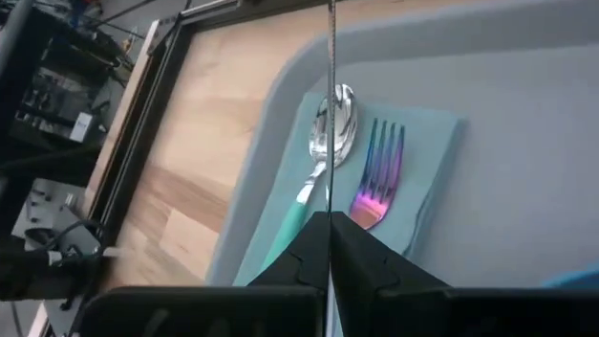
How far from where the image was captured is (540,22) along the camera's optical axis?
0.156m

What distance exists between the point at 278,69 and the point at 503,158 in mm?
202

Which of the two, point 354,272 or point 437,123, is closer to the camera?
point 354,272

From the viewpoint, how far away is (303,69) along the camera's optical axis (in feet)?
0.826

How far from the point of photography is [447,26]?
0.180m

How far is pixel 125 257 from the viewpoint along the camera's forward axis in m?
0.369

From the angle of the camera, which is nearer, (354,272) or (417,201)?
(354,272)

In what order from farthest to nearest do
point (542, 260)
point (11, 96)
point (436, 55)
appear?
point (11, 96) → point (436, 55) → point (542, 260)

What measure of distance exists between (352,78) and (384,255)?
18.2 centimetres

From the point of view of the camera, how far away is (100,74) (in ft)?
7.370

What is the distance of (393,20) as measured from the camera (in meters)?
0.202

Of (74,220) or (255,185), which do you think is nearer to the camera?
(255,185)

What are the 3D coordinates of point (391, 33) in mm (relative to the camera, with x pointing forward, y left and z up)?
(202, -60, 88)

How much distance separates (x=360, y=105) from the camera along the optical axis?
0.220 metres

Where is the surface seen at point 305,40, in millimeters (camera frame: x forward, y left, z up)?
(280, -5, 115)

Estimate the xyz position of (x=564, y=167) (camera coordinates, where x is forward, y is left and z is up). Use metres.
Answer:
(0.143, -0.122, 0.001)

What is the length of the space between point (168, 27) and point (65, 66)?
2238 millimetres

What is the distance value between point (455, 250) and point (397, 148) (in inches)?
2.49

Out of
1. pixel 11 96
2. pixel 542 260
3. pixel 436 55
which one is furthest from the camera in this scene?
pixel 11 96

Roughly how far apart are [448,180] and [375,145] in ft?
0.161

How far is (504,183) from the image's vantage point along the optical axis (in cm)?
15.5

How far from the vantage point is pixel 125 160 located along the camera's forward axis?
0.409 meters

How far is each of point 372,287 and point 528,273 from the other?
12.1cm
